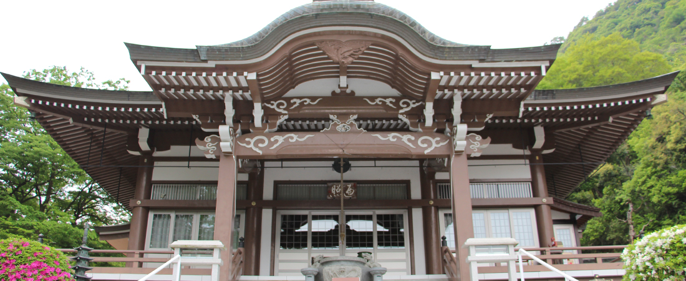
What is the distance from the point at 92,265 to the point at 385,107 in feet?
22.5

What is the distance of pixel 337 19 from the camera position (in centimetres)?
623

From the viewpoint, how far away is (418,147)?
750 cm

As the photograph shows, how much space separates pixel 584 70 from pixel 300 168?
25.0m

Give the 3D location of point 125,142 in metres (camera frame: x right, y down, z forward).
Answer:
(-5.20, 0.04, 9.89)

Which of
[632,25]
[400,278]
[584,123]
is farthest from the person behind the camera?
[632,25]

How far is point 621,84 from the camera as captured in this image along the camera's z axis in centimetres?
768

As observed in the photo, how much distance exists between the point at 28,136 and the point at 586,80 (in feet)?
97.6

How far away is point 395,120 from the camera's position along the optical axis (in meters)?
8.30

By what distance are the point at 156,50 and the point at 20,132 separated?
14.2 metres

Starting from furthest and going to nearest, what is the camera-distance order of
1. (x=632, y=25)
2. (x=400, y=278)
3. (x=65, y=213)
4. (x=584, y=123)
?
1. (x=632, y=25)
2. (x=65, y=213)
3. (x=584, y=123)
4. (x=400, y=278)

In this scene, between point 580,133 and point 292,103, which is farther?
point 580,133

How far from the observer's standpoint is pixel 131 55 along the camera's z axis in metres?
6.32

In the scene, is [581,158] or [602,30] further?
[602,30]

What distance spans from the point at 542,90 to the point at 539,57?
1.57m

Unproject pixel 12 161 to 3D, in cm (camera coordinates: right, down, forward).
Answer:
(-1192, 75, 1491)

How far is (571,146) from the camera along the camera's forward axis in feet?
33.0

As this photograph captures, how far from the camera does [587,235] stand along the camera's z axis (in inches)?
851

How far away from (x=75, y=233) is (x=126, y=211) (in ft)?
26.3

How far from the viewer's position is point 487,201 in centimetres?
917

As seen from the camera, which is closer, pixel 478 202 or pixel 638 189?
pixel 478 202

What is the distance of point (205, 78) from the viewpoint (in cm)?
664

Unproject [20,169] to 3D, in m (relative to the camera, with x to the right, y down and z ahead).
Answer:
(-12.10, 1.09, 15.54)
